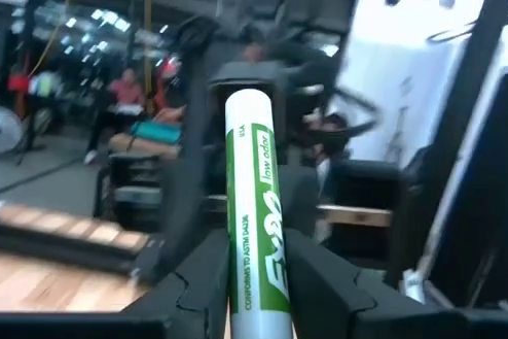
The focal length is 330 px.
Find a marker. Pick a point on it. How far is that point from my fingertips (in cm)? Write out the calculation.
Where the fingertips would meet: pixel (258, 246), depth ≈ 11.0 cm
Marker: pixel (260, 319), depth ≈ 8.4 cm
Forward = object depth - fingertip depth = 8.4 - 11.0 = -2.6 cm
Right of the fingertips ≈ -0.2 cm
Down from the fingertips ≈ 1.4 cm
Straight-line distance = √(forward² + right² + down²) = √((-2.6)² + (-0.2)² + 1.4²) = 3.0 cm
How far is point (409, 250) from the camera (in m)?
0.512
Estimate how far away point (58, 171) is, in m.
3.732
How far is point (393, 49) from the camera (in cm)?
346.3
